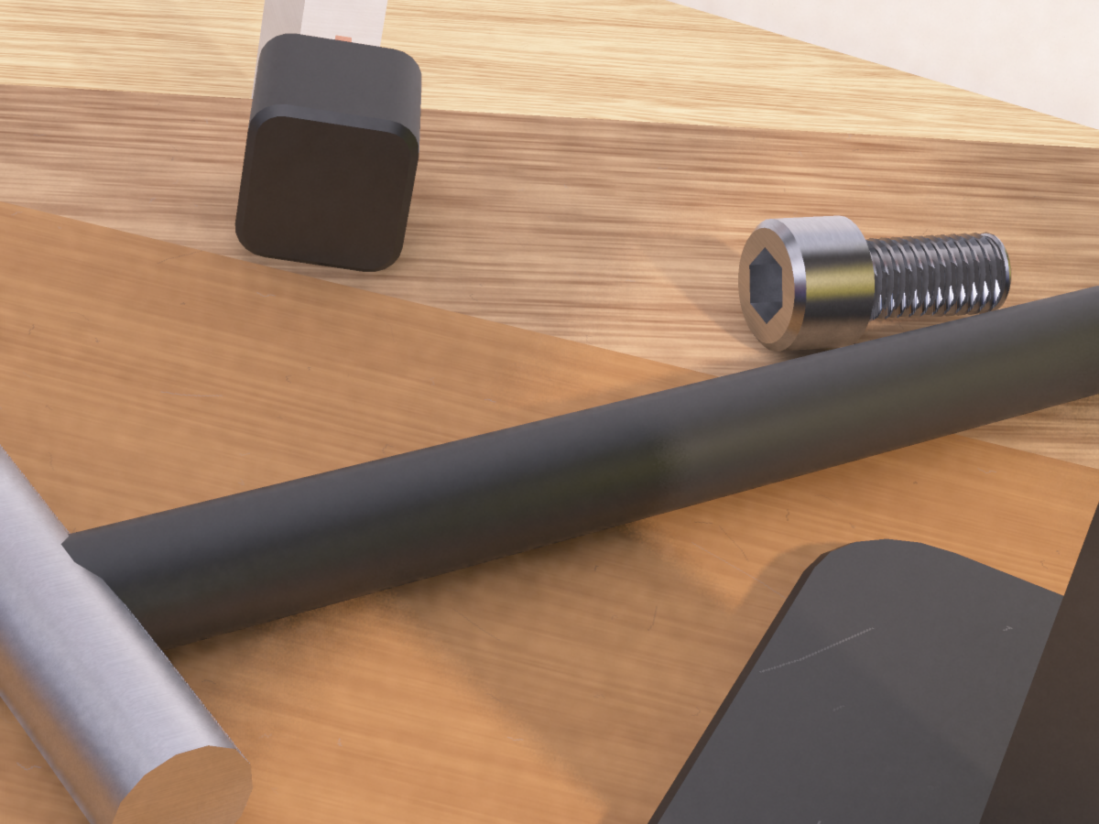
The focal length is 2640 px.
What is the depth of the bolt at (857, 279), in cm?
63.8
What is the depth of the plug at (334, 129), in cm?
63.7
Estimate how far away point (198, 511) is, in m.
0.486
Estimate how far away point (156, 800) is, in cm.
43.3
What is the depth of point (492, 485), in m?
0.514
